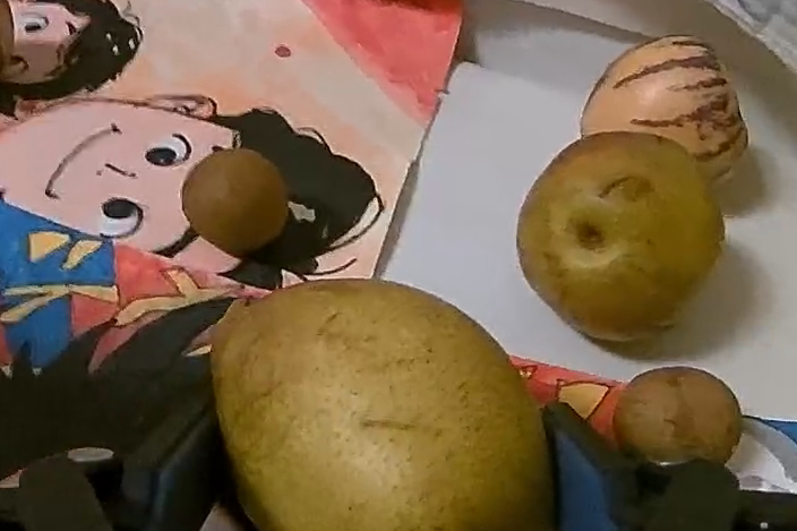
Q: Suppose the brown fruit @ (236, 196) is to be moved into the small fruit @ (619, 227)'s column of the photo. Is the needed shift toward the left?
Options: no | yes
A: no
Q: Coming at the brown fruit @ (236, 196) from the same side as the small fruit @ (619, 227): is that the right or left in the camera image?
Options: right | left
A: right
